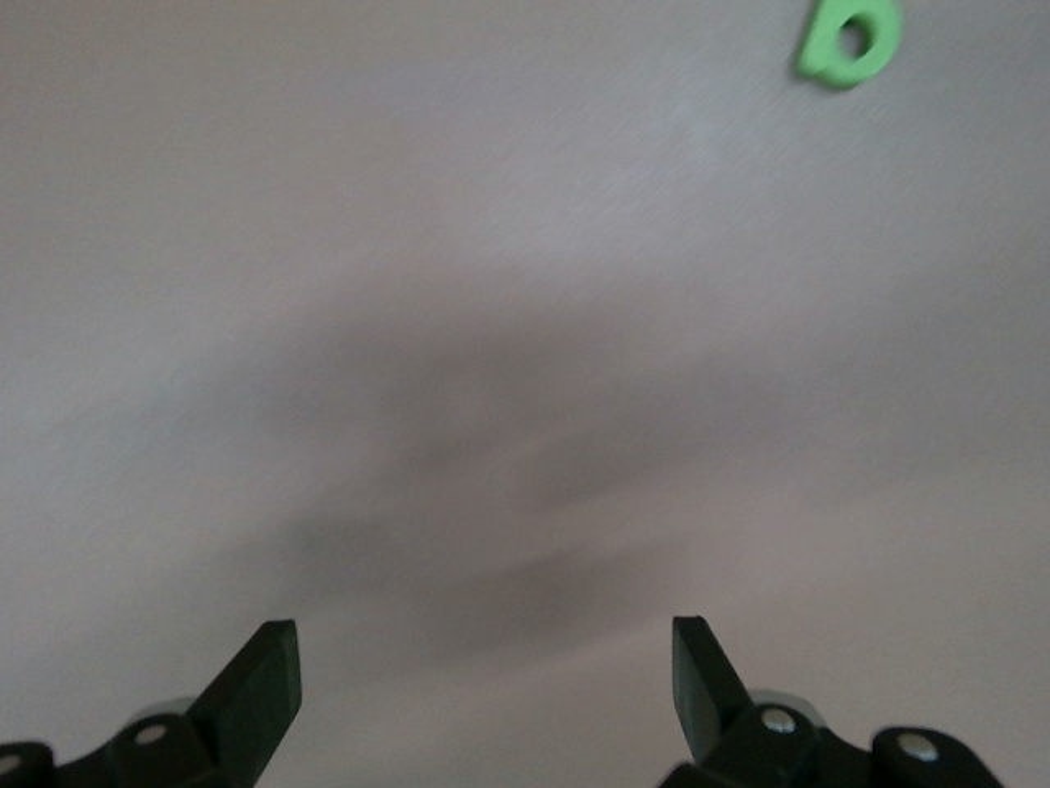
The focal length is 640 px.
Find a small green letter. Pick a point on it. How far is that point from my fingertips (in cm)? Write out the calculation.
Where the fingertips would meet: pixel (486, 628), depth ≈ 16.4 cm
Small green letter: pixel (837, 73), depth ≈ 19.1 cm
Ahead = object depth − fingertip depth = 19.1 − 16.4 = 2.7 cm
Right of the fingertips ≈ 10.5 cm
Down from the fingertips ≈ -15.8 cm
Total distance = √(ahead² + right² + down²) = √(2.7² + 10.5² + (-15.8)²) = 19.2 cm
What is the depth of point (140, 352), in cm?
22.2
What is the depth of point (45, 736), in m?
0.259
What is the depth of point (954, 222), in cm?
20.0
